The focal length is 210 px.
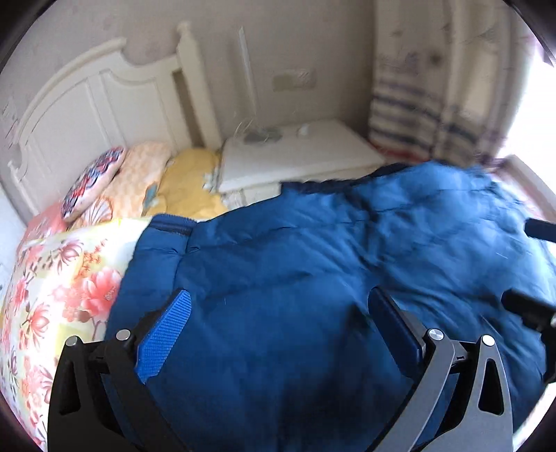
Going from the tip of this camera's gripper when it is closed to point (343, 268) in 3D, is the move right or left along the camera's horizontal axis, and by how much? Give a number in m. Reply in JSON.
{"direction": "right", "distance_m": 0.042}

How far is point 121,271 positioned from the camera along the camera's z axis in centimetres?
22.8

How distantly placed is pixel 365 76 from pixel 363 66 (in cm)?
5.4

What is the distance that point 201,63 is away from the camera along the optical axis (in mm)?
601

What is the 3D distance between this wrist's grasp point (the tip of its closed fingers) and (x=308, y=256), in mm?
28

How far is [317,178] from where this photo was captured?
637 millimetres

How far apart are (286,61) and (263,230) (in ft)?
2.835

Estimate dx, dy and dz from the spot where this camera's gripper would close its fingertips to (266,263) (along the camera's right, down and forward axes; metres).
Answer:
(-0.009, -0.013, 0.011)

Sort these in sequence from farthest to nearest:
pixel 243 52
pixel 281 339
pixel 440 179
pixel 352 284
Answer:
pixel 243 52
pixel 440 179
pixel 352 284
pixel 281 339

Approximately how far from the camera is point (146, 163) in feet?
2.184

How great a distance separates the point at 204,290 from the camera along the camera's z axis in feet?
0.441

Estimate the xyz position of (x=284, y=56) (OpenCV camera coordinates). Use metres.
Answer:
(0.018, -0.709, 0.663)

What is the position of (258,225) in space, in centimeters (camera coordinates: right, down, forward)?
(-1.7, -0.4, 17.0)

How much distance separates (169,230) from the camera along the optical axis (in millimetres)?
184

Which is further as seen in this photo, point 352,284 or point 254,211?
point 254,211

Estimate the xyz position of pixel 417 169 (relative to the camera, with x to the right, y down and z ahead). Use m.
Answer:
(0.135, -0.060, 0.174)

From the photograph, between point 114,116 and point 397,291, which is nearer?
point 397,291

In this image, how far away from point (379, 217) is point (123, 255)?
1.031 ft

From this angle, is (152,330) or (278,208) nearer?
(152,330)

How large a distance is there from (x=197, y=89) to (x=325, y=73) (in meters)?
0.541

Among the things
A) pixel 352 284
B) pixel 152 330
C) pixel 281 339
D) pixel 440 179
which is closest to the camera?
pixel 152 330

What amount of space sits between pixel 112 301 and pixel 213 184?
50.8cm

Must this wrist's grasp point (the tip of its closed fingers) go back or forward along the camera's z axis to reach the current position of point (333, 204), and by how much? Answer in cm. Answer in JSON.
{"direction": "forward", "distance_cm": 4.6}

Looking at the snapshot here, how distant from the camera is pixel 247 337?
10.7 centimetres

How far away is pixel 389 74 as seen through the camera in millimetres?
509

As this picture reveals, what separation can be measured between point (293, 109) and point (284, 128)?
103mm

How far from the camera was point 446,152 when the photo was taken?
1.565 ft
